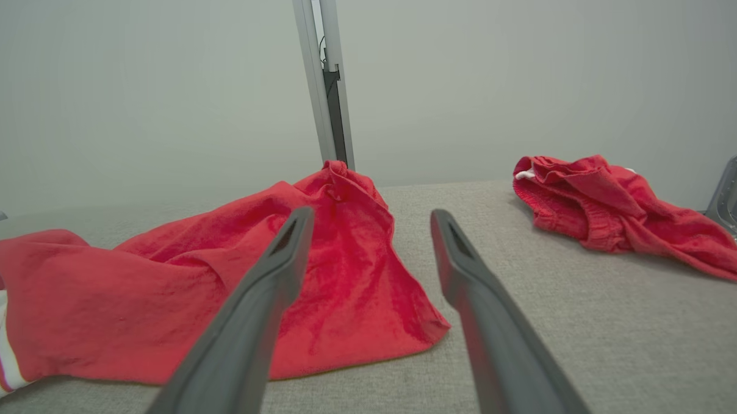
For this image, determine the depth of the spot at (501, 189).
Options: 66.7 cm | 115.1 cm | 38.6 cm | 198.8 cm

38.6 cm

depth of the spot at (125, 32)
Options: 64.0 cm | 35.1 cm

64.0 cm

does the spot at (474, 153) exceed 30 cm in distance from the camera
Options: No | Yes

Yes

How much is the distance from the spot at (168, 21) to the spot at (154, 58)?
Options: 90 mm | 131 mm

90 mm

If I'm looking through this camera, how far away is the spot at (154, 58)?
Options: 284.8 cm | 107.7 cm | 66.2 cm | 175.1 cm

66.2 cm

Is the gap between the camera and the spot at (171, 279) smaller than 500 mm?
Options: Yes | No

Yes

